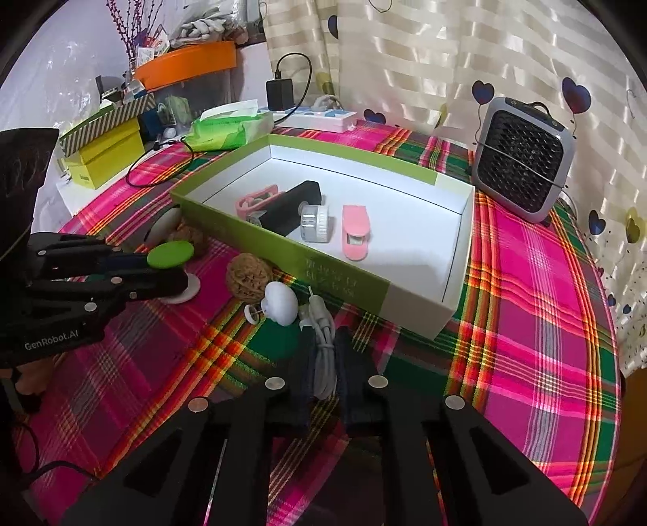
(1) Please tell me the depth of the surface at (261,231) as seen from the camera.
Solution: Around 14.8 centimetres
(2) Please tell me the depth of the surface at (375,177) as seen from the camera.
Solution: Around 23.9 centimetres
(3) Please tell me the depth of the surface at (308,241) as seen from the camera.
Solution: Around 18.6 centimetres
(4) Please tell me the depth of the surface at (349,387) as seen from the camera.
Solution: Around 7.8 centimetres
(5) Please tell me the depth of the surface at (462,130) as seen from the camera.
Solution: Around 34.8 centimetres
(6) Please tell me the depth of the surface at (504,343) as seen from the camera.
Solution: Around 12.9 centimetres
